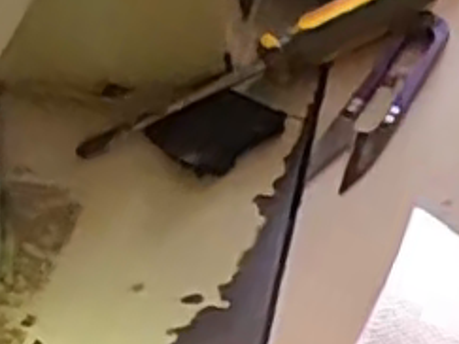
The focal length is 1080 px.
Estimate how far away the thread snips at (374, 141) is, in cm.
43.8
